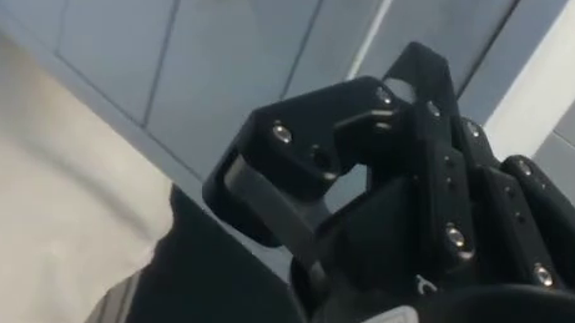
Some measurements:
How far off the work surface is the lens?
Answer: About 0.387 m.
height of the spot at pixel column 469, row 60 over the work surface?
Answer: About 0.316 m.
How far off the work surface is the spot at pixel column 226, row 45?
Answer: About 0.203 m.
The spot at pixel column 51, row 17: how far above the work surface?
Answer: About 0.082 m.
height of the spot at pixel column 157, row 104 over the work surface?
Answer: About 0.173 m.
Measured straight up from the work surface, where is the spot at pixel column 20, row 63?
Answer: About 0.000 m.
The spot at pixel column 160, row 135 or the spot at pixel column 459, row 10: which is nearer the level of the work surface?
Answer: The spot at pixel column 160, row 135.
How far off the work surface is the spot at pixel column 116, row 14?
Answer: About 0.130 m.
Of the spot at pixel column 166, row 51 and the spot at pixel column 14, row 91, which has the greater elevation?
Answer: The spot at pixel column 166, row 51.
